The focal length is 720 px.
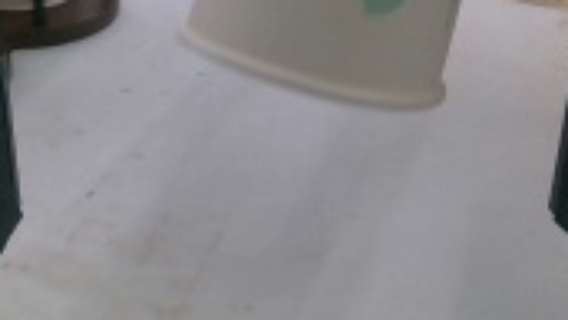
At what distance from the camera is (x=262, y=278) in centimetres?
26.2

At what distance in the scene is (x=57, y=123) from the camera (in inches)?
12.79

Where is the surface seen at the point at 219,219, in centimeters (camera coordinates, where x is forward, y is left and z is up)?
(28.5, 2.6, -2.3)

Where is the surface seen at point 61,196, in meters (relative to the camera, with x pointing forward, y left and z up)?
(0.285, 0.090, -0.015)

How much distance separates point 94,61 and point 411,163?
0.569 feet

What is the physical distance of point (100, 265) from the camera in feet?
0.842

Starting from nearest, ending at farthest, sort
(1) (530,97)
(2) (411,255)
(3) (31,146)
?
(2) (411,255) < (3) (31,146) < (1) (530,97)

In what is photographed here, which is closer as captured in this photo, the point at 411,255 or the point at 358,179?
the point at 411,255

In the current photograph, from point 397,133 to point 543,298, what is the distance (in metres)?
0.108

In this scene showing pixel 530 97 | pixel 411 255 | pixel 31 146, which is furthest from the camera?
pixel 530 97

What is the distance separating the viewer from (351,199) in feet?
1.002

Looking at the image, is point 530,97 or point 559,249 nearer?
point 559,249

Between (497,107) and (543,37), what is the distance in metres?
0.109

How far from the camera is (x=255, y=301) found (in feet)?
0.829

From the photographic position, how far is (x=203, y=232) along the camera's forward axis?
278 millimetres

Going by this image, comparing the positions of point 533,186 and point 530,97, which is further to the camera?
point 530,97

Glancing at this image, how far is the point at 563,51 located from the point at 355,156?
0.193 m

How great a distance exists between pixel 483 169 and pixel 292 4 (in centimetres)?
20.5

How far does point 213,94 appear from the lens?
36.2 cm

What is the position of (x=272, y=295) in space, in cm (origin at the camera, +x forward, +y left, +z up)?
(25.6, 0.5, -4.7)

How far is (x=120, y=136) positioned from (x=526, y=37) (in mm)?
273

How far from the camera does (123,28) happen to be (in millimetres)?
411

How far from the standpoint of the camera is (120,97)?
348 millimetres
